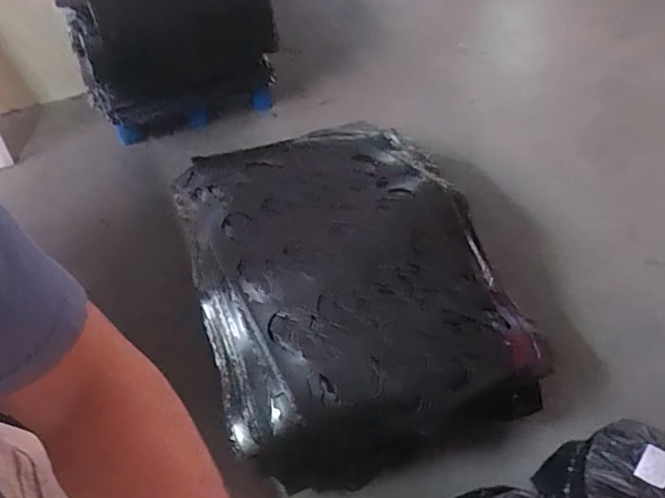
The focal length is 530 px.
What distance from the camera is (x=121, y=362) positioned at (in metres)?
0.332

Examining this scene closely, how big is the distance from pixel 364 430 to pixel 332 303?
0.896ft

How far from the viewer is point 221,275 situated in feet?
4.076

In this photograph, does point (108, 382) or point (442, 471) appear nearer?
point (108, 382)

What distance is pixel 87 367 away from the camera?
1.060 feet

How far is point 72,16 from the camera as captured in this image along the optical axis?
1719 millimetres

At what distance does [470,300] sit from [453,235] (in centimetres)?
15.6

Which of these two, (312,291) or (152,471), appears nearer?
(152,471)

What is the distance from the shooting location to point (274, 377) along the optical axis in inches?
43.25

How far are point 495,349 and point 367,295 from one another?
29.4cm

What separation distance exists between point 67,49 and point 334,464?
1882 millimetres

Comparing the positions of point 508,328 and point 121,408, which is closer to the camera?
point 121,408

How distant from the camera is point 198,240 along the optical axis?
1.394m

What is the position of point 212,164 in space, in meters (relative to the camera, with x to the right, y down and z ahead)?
(-0.351, -0.248, 1.566)

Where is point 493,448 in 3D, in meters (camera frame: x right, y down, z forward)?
(0.364, 0.452, 1.203)

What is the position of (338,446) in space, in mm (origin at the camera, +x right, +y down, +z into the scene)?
(13, 405, 1083)

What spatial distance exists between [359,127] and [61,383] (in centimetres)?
145.0

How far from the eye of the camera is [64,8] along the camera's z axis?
5.507 ft

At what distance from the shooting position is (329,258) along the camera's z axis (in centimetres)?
123.2

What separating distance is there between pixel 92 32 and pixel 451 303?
4.758 ft

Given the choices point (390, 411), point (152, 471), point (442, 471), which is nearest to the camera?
point (152, 471)

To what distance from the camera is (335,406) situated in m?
1.058

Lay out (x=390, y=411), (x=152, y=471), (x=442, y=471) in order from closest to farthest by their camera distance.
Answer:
(x=152, y=471), (x=390, y=411), (x=442, y=471)
